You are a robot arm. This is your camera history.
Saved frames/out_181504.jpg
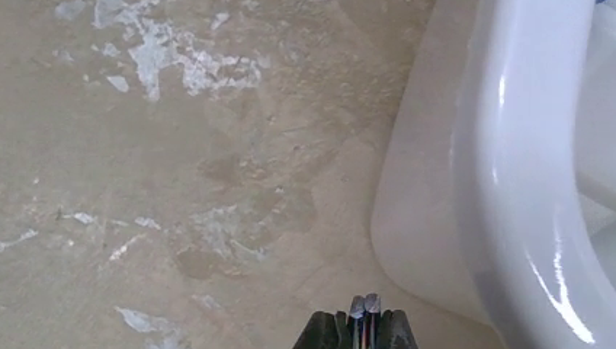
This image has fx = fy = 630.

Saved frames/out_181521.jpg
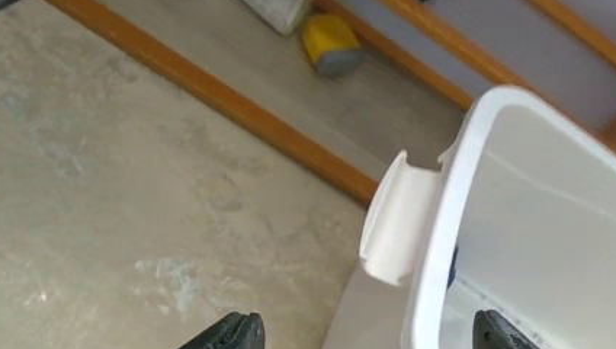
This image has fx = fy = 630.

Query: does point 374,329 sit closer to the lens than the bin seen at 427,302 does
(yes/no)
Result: no
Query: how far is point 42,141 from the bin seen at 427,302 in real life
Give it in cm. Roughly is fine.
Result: The distance of the bin seen at 427,302 from point 42,141 is about 29cm.
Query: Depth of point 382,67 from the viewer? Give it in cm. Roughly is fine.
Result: Along the camera's viewing axis, point 382,67 is 61cm out.
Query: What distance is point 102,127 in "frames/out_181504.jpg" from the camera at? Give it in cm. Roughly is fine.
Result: The distance between the lens and point 102,127 in "frames/out_181504.jpg" is 25cm.
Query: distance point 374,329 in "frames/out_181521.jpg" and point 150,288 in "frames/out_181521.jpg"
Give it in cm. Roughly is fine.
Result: The distance of point 374,329 in "frames/out_181521.jpg" from point 150,288 in "frames/out_181521.jpg" is about 15cm.
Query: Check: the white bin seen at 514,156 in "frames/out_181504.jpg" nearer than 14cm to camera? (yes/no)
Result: yes
